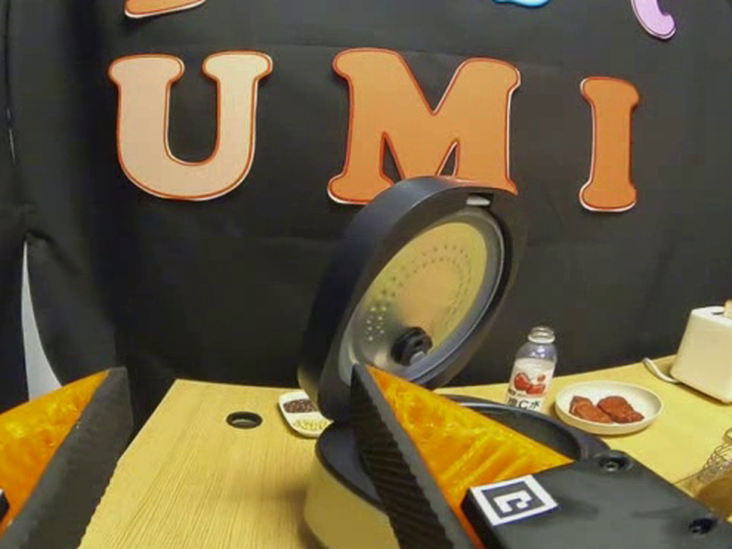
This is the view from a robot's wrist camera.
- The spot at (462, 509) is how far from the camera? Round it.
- 9 cm
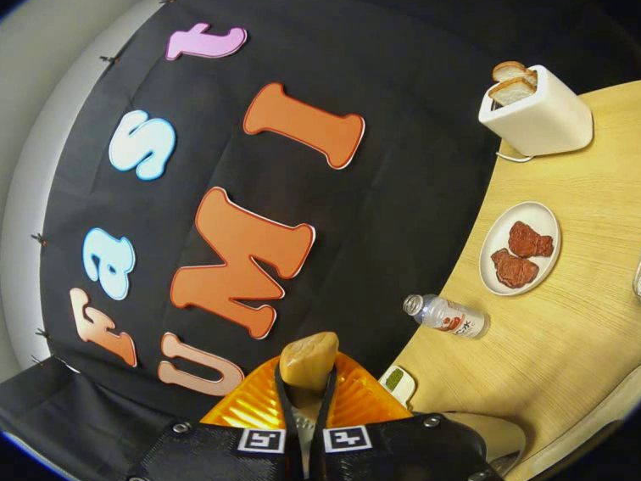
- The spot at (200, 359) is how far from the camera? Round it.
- 71 cm
